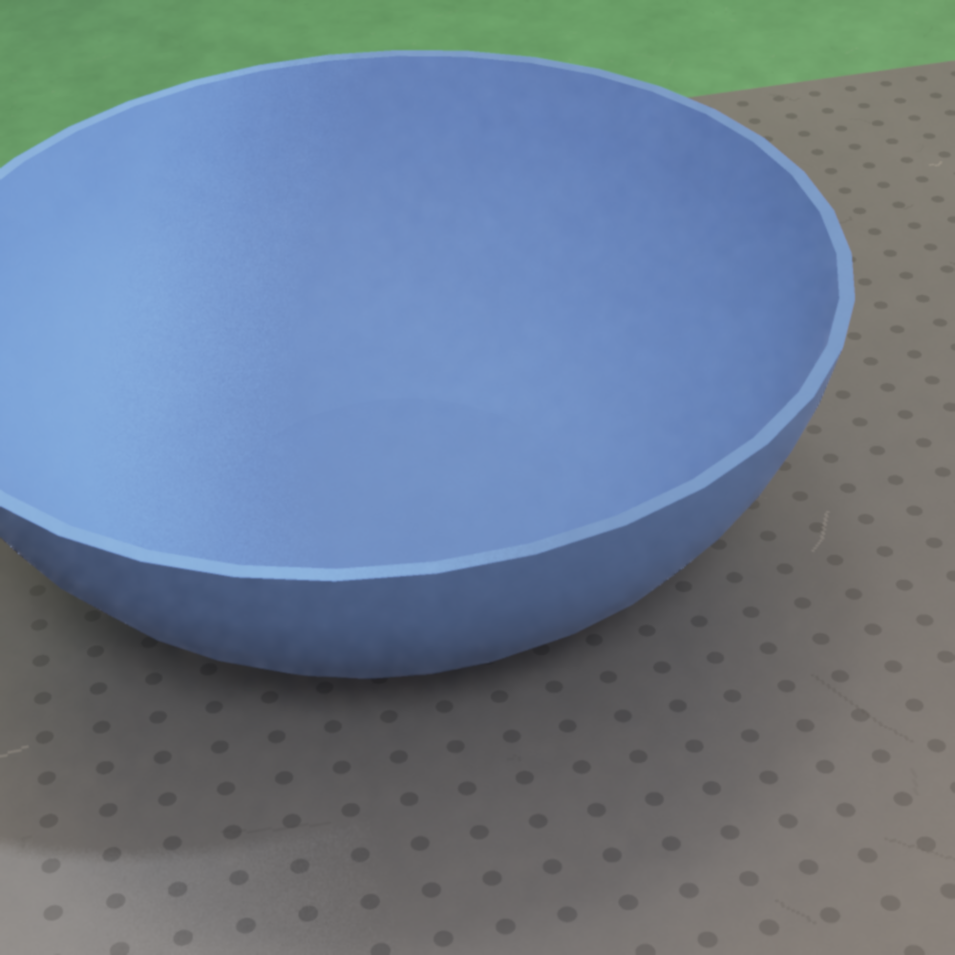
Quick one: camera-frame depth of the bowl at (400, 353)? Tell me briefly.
Estimated at 0.474 m.

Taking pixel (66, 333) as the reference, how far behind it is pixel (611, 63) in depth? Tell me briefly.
1.642 m, approximately.

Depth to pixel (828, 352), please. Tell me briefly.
0.365 m.

